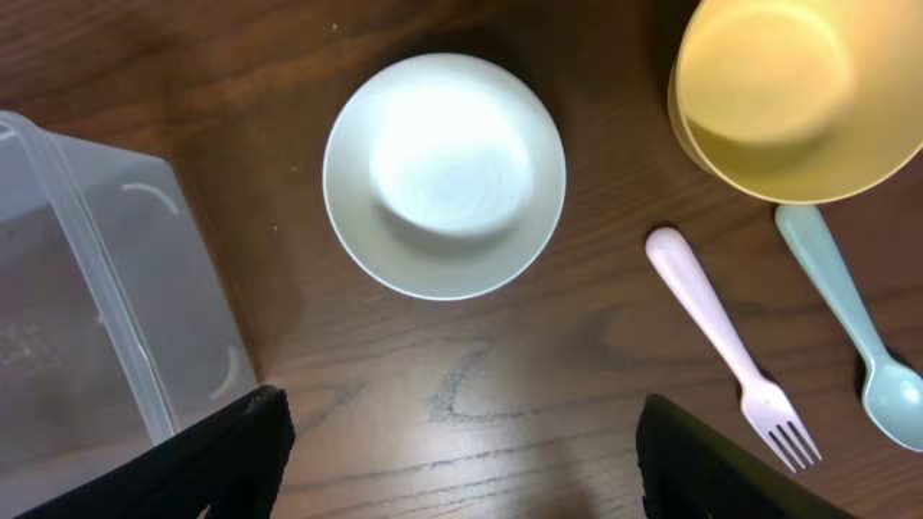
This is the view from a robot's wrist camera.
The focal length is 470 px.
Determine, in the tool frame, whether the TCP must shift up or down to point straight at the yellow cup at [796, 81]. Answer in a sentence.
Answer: In gripper coordinates, pointing straight at the yellow cup at [796, 81] requires the gripper to move up.
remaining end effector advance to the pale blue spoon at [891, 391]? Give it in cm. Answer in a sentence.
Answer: The pale blue spoon at [891, 391] lies ahead of the gripper tips, along the gripper axis, by 14.0 centimeters.
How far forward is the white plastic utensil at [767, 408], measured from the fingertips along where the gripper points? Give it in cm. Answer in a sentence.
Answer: The axial distance from the jaws to the white plastic utensil at [767, 408] is 14.1 centimeters.
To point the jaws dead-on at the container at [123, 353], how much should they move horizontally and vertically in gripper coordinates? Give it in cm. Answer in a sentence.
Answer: To center the container at [123, 353] on the tool axis, the gripper moves 14.6 centimeters left and 5.1 centimeters down.
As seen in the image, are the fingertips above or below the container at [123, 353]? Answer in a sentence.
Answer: The fingertips appear below the container at [123, 353] in the image.
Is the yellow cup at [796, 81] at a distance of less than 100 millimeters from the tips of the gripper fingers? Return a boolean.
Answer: false
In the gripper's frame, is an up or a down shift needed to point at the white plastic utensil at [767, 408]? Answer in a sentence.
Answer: For pointing at the white plastic utensil at [767, 408], the required vertical shift in the end effector's frame is down.
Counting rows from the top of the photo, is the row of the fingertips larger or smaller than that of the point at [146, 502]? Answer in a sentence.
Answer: The row number is smaller for the fingertips.
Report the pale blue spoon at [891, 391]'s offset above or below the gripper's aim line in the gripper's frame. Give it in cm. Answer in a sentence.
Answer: For the arm to point straight at the pale blue spoon at [891, 391], its up/down shift in the gripper's frame is 10.9 centimeters down.
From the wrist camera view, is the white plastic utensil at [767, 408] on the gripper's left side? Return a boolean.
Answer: false
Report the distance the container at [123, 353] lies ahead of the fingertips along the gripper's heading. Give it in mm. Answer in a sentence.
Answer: The axial distance from the jaws to the container at [123, 353] is 93 millimeters.
